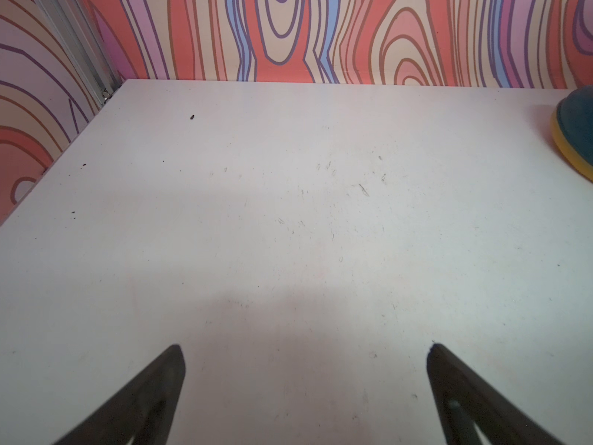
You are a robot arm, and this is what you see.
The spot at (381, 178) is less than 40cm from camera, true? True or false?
True
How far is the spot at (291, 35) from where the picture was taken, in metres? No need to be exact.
0.36m
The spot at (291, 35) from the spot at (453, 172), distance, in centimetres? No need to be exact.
29cm
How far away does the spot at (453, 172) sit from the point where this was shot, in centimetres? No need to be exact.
26cm
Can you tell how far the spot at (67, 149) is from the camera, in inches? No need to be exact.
11in
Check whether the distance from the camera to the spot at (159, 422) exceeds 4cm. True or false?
True
